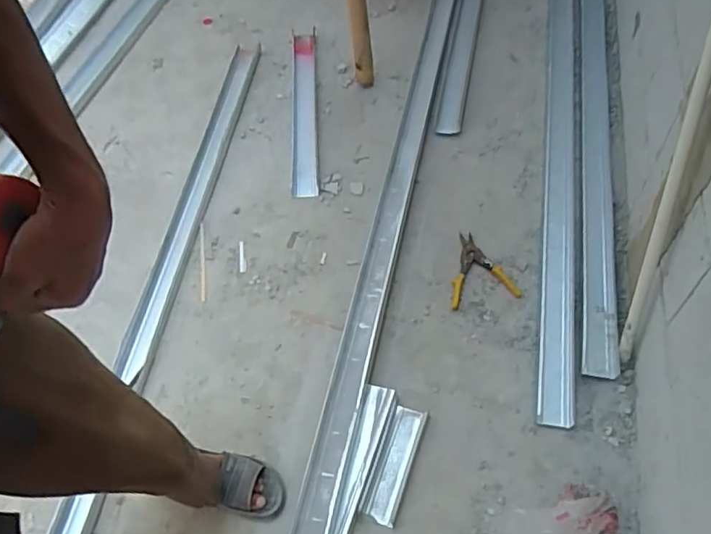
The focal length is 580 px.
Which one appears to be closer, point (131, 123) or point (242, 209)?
point (242, 209)

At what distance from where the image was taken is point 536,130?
1.759 m

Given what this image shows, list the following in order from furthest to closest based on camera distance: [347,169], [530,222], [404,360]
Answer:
[347,169]
[530,222]
[404,360]

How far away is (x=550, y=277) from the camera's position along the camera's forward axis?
57.19 inches

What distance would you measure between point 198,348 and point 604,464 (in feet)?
3.175

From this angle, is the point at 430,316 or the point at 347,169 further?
the point at 347,169

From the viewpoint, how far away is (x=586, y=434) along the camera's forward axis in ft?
3.867

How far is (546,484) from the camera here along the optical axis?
3.726ft

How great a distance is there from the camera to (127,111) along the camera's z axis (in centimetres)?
199.3

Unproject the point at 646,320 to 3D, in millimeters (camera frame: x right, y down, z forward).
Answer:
(623, 115, 1183)

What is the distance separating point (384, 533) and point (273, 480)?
257 mm

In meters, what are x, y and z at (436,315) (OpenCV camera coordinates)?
(0.205, 0.122, 1.413)

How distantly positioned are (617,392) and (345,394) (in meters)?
0.612

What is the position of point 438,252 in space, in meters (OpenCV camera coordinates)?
(0.222, -0.035, 1.517)

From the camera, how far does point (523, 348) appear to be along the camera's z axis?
132.6cm

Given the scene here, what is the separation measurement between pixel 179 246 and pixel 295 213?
0.337 m

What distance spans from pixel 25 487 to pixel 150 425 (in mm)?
182

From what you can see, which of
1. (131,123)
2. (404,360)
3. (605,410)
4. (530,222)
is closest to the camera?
(605,410)

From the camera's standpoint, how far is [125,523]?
116.2 cm

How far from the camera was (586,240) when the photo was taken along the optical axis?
59.92 inches

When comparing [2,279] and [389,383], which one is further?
[389,383]

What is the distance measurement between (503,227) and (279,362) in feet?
2.280

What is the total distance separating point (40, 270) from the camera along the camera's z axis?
46.8 centimetres
